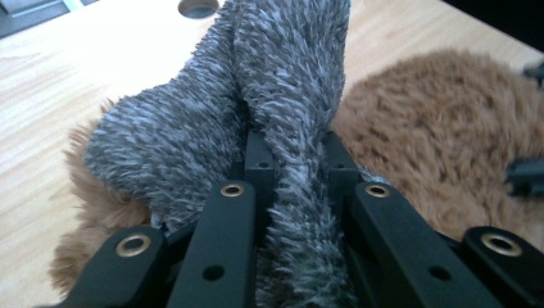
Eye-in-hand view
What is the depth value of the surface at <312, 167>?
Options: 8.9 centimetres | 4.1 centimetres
8.9 centimetres
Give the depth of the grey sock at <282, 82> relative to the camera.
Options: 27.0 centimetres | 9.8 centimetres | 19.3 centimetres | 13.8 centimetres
9.8 centimetres
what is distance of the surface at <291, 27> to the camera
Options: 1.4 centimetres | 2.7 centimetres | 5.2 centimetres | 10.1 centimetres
10.1 centimetres
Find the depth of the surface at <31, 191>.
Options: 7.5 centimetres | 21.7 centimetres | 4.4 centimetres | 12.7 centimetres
21.7 centimetres
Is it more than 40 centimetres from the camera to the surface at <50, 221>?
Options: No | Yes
No
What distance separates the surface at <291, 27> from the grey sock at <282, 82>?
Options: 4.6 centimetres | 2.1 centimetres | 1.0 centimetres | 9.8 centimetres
2.1 centimetres
